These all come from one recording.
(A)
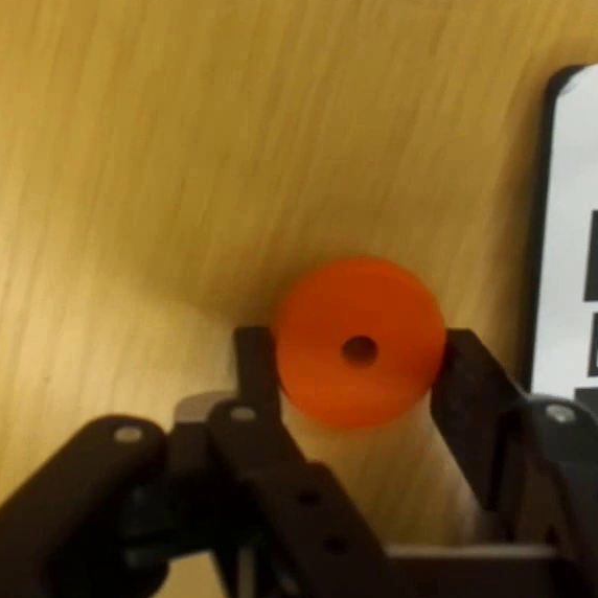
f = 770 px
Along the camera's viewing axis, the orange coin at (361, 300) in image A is 154 mm out.
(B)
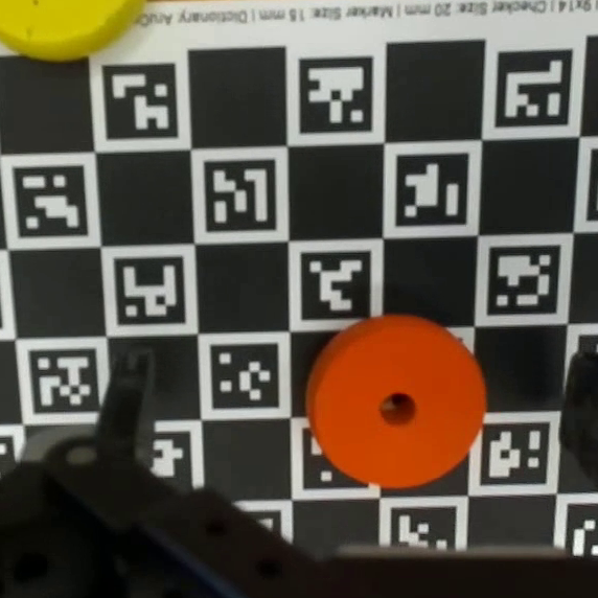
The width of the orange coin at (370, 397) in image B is 37 mm.
